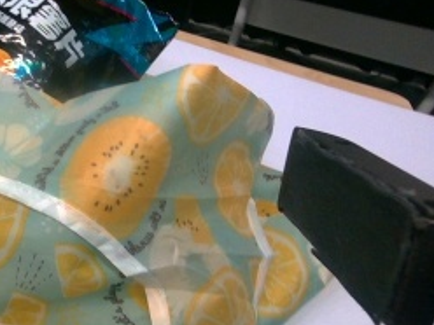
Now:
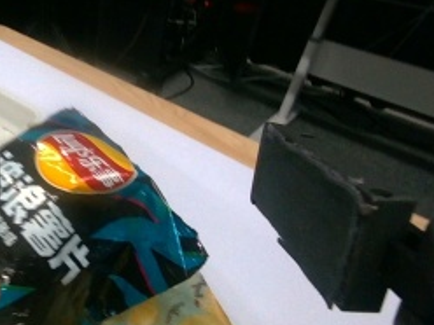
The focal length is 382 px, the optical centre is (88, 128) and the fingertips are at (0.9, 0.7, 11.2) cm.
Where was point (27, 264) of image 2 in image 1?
[36, 45]
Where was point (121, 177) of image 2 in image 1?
out of view
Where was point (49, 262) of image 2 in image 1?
[54, 45]
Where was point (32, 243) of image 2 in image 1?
[38, 30]
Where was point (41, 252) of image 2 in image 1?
[47, 36]
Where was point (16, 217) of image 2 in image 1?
[22, 14]
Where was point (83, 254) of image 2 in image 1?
[79, 46]
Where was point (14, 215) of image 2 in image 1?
[21, 13]
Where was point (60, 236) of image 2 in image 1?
[61, 27]
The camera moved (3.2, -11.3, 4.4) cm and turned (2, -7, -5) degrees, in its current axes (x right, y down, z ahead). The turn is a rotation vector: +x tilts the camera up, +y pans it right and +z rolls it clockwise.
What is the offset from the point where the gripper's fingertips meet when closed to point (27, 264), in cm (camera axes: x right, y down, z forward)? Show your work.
Match in image 1: (36, 45)
Lens distortion: small
Corrected for the turn = (36, 45) rotated by (-2, 7, 5) degrees = (90, 57)
Disparity in y = 57 - 264 = -207 px
Pixels from centre = 57 - 128 = -71 px
Depth = (focal length * move down - pixels from centre * move ahead) / disparity = (382 * (-11.3) - (-71) * 4.4) / (-207) = (-4316.6 - (-312.4)) / (-207) = -4004.2 / (-207) = 19.3 cm
Right of the camera = (x - centre x) * depth / focal length = (27 - 88) * 19.3 / 382 = -3.1 cm
Down from the camera = (y - centre y) * depth / focal length = (264 - 128) * 19.3 / 382 = 6.9 cm
From the fingertips = (right, down, depth) - fingertips = (-3.1, 6.9, 19.3) - (0.9, 0.7, 11.2) = (-4.0, 6.2, 8.1) cm
Between the fingers? no
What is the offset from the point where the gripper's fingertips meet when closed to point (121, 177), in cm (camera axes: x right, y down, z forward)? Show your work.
Match in image 1: out of view, so can't triangulate
Estimated depth ~ 21.2 cm
Right of the camera = (x - centre x) * depth / focal length = (121 - 88) * 21.2 / 382 = 1.8 cm
Down from the camera = (y - centre y) * depth / focal length = (177 - 128) * 21.2 / 382 = 2.7 cm
From the fingertips = (right, down, depth) - fingertips = (1.8, 2.7, 21.2) - (0.9, 0.7, 11.2) = (0.9, 2.0, 10.0) cm
Between the fingers? no
